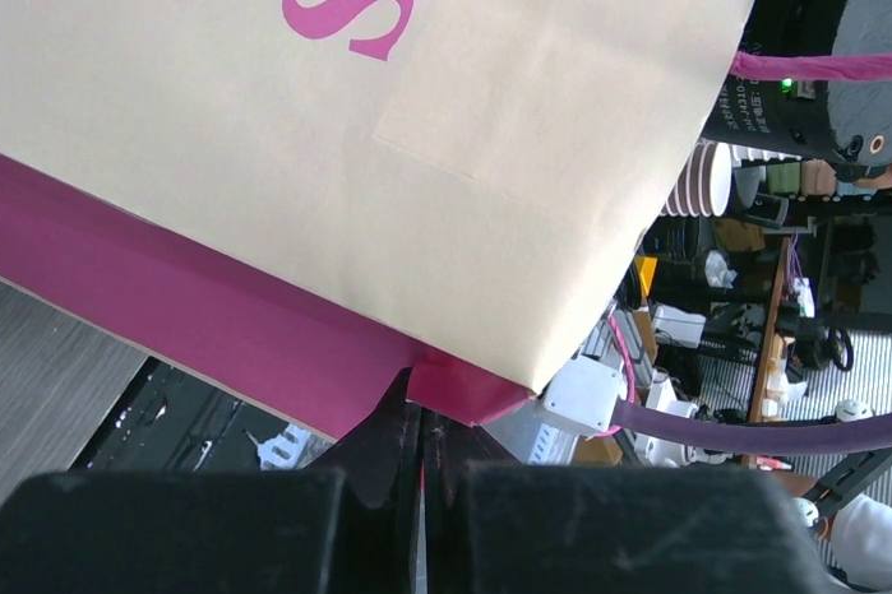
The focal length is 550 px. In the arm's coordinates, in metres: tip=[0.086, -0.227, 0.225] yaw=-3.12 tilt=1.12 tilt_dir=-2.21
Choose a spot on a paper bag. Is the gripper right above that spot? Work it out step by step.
Paper bag: at (420, 152)
Going straight down, the gripper lands at: (96, 324)
Gap right in the picture ~ -0.038 m, after correcting for the viewing angle (in raw pixels, the point is right of the landing spot)
Gap up in the picture ~ 0.049 m
Picture right, in the arm's axes = (cos(yaw), sin(yaw)) = (cos(-3.12), sin(-3.12)) = (-1.000, -0.022)
Picture up, in the arm's axes = (-sin(yaw), cos(yaw)) = (0.022, -1.000)
Move = gap right * picture right + gap up * picture up = -0.038 * (-1.000, -0.022) + 0.049 * (0.022, -1.000) = (0.039, -0.048) m
Target = tip + move = (0.086, -0.227) + (0.039, -0.048) = (0.125, -0.275) m
Distance to move = sqrt(0.039**2 + (-0.048)**2) = 0.062 m
Lined up (within 0.02 m)? 0.062 >= 0.02, so no
